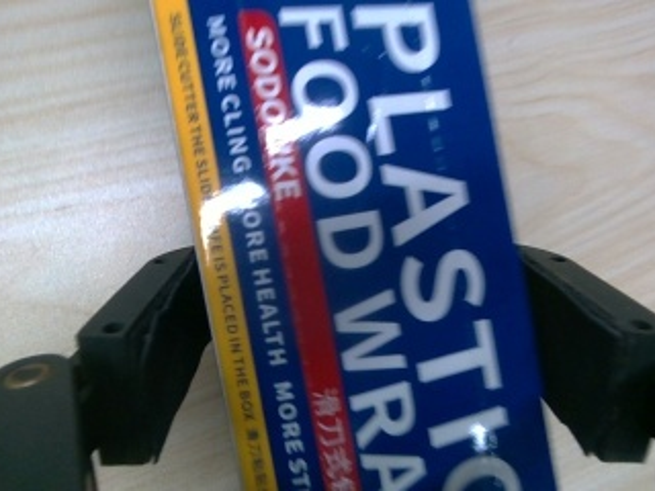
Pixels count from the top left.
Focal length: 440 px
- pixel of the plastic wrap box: (359, 246)
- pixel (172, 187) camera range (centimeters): 10.9
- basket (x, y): basket not visible
